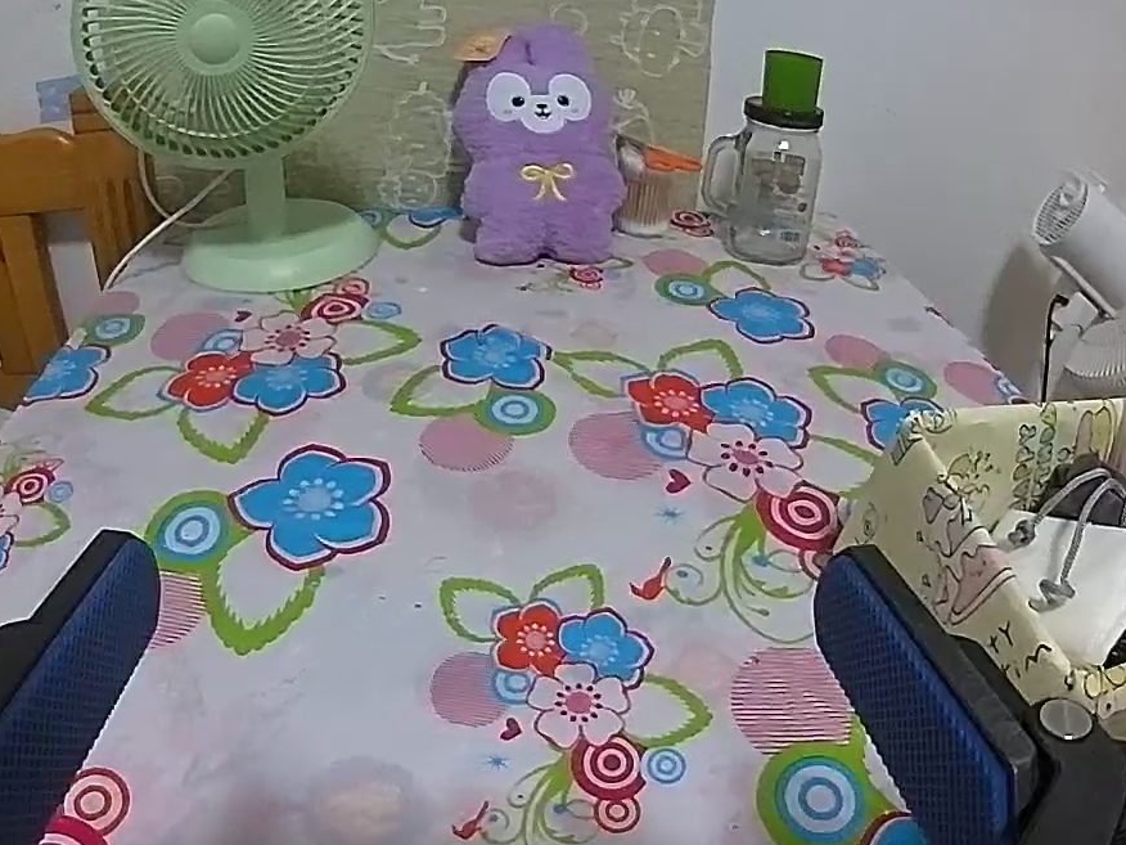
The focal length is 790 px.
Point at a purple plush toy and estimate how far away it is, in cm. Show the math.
Pixel: (537, 153)
Edges: (462, 154), (616, 139)
Span in the image = sqrt((616 - 462)^2 + (154 - 139)^2) = 155 px
Physical span ≈ 13.5 cm
Depth = focal length * physical span / span in the image = 790 * 13.5 / 155 = 68.8 cm
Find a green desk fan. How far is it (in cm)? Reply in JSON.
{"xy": [228, 70], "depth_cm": 49.0}
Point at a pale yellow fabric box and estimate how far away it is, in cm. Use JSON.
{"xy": [964, 543], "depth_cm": 23.8}
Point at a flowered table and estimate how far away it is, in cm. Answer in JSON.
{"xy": [426, 445], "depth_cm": 44.3}
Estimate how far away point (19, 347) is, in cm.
79.0
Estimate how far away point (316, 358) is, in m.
0.527
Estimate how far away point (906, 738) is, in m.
0.076
